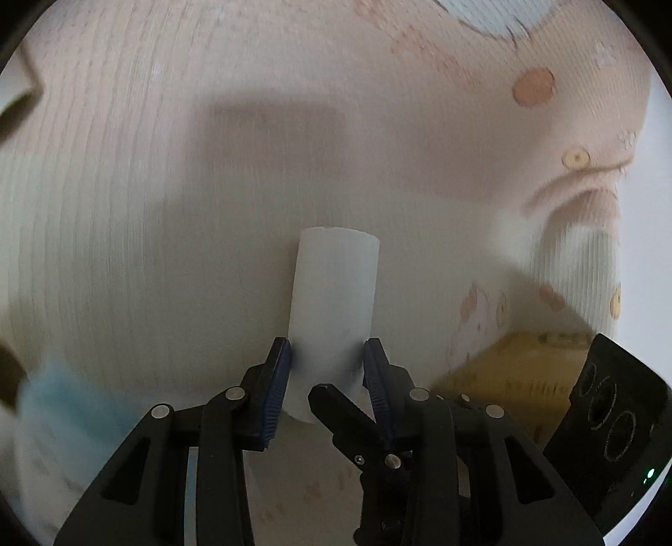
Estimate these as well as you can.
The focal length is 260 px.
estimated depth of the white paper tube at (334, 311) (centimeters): 12.5
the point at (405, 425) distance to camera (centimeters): 6.5
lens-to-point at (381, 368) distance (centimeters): 9.4
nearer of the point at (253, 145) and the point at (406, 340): point at (253, 145)
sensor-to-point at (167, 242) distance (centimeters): 11.1
